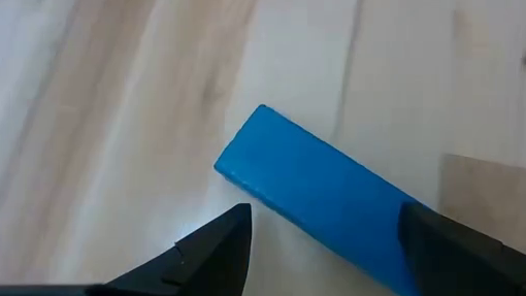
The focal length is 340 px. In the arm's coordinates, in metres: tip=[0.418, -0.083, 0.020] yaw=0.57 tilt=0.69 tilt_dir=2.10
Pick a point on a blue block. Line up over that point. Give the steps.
Blue block: pixel (311, 187)
Going straight down, the gripper lands at: (324, 222)
Offset right in the image ≈ -0.005 m
Offset up in the image ≈ 0.011 m
Image right, in the arm's axes = (cos(yaw), sin(yaw)) = (cos(0.57), sin(0.57)) = (0.842, 0.540)
Image up, in the arm's axes = (-sin(yaw), cos(yaw)) = (-0.540, 0.842)
Move = offset right × image right + offset up × image up = -0.005 × (0.842, 0.540) + 0.011 × (-0.540, 0.842) = (-0.010, 0.007) m
Target = tip + move = (0.418, -0.083) + (-0.010, 0.007) = (0.408, -0.076) m
Distance to move = √((-0.010)² + 0.007²) = 0.012 m
Lined up to begin with (within 0.02 m)? 0.012 < 0.02, so yes
